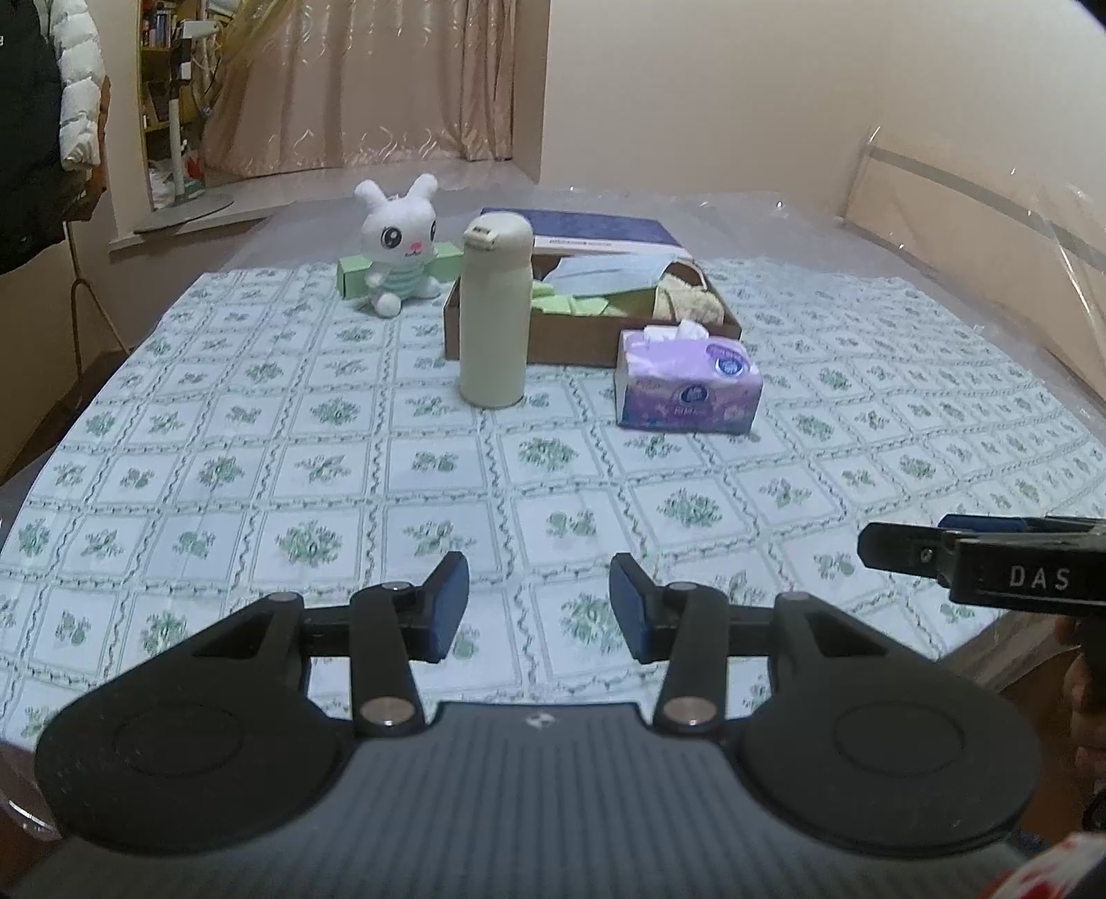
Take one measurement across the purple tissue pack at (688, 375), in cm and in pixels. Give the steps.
Physical size ≈ 11.2 cm
Edges: (685, 432), (691, 321)
Size in pixels = √((691 − 685)² + (432 − 321)²) = 111 px
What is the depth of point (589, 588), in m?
0.346
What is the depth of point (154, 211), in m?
1.371
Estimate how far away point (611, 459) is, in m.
0.459
